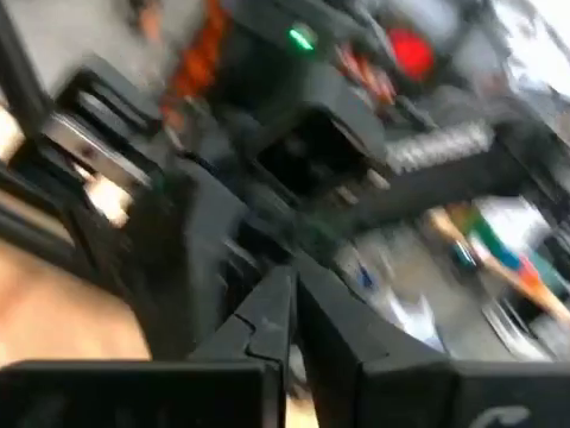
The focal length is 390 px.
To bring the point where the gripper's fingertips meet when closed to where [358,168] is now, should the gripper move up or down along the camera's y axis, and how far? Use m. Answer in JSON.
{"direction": "up", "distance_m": 0.039}

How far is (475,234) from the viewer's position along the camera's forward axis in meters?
2.254

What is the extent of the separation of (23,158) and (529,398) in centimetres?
16.9

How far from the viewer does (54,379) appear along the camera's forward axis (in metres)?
0.034

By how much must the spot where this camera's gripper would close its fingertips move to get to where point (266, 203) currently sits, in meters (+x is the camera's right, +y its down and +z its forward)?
(-0.010, -0.023, 0.062)

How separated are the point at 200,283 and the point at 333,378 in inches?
2.56

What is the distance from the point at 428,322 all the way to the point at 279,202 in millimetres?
2329

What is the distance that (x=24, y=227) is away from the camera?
301 mm

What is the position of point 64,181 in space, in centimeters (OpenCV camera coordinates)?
(-9.1, -1.3, 15.1)

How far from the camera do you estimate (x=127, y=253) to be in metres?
0.142

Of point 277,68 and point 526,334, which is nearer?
point 277,68

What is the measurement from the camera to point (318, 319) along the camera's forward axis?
8.2cm

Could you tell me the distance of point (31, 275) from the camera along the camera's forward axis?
11.52 inches

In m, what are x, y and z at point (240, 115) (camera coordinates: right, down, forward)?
(-0.022, -0.047, 0.185)

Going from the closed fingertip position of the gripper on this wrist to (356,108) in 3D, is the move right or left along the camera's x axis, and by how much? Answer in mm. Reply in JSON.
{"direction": "right", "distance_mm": 29}

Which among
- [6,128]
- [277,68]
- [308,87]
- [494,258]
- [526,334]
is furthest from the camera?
[526,334]

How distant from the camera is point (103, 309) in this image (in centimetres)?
31.2

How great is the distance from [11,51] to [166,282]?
0.685 feet

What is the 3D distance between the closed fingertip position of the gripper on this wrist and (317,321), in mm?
27

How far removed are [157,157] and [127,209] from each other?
0.077 feet

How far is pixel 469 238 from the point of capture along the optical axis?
220.9cm

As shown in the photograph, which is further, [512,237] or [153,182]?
[512,237]

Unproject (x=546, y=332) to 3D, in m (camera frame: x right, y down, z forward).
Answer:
(2.251, 1.022, 3.474)

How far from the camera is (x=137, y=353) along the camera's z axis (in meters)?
0.303

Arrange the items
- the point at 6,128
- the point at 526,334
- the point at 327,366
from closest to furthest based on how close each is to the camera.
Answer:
1. the point at 327,366
2. the point at 6,128
3. the point at 526,334

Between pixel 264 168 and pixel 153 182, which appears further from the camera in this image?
pixel 264 168

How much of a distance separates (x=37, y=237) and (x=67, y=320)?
3.03 inches
